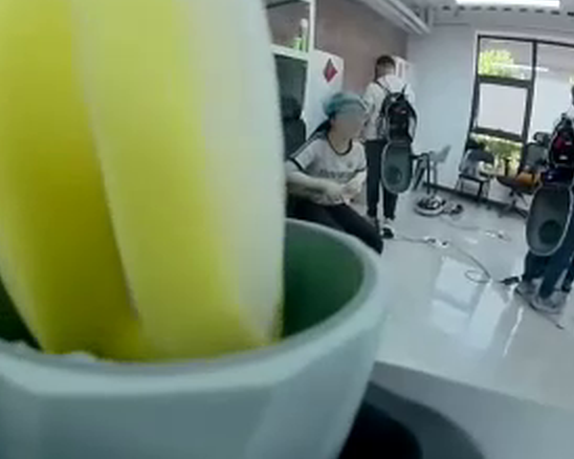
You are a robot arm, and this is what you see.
Question: Work out how far the surface at <424, 34> is from the camera's viewpoint. I need it in m. Number only.
Answer: 4.88

Question: Checking: how far is the surface at <311, 101> from my camera right now? I need it in m. Number only.
Answer: 2.43

Question: how far away is the surface at <424, 296> from the camera in this shot
I need it in m. Number only.
Answer: 2.21

Question: Which would the camera see as farther away: the surface at <348, 22> or the surface at <319, 63>?
Answer: surface at <348, 22>

